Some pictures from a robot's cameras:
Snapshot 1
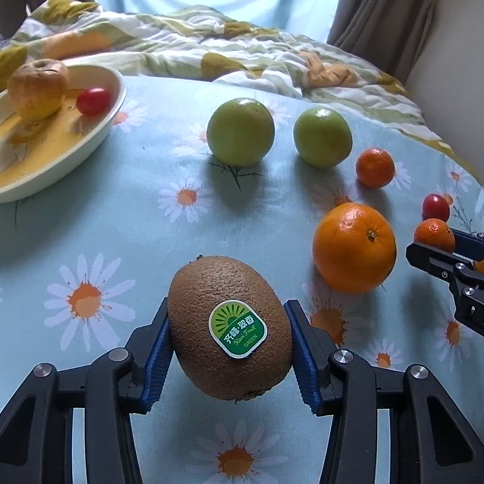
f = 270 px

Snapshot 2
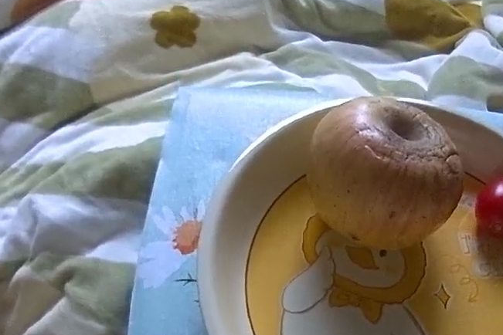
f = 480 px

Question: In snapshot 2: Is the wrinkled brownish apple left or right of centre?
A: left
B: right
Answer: B

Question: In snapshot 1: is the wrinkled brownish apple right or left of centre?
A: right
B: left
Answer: B

